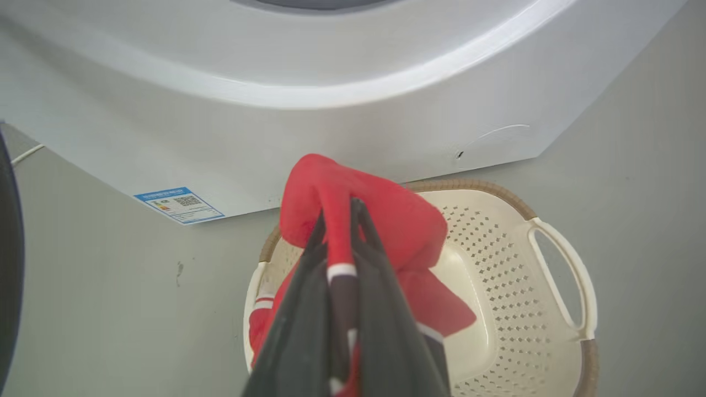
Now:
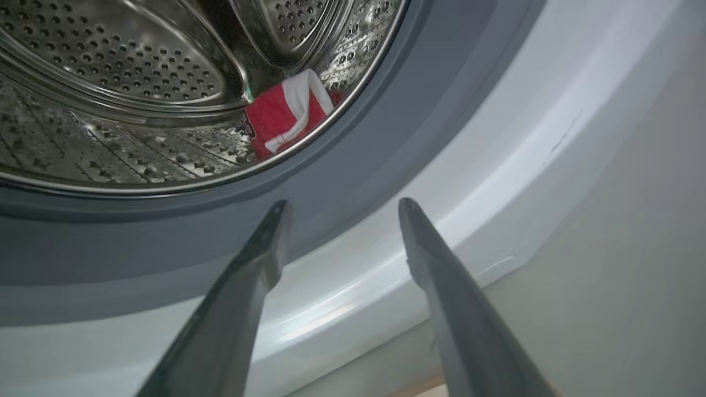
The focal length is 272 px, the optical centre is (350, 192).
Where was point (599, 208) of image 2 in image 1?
[624, 135]
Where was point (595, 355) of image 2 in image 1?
[571, 241]
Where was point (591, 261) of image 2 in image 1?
[598, 174]
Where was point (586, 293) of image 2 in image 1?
[582, 197]
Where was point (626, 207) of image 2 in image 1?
[651, 140]
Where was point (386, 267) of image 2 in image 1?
[425, 72]
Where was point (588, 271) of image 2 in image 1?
[591, 181]
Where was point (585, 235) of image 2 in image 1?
[601, 154]
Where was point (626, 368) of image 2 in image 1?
[595, 256]
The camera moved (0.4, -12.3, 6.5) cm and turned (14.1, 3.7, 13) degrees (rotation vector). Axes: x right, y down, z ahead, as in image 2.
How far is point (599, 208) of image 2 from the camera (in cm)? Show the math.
Same point in image 1: (624, 135)
Lens distortion: too large to triangulate
Depth: about 49.0 cm
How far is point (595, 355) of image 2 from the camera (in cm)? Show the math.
Same point in image 1: (571, 241)
Lens distortion: too large to triangulate
Depth: about 35.7 cm
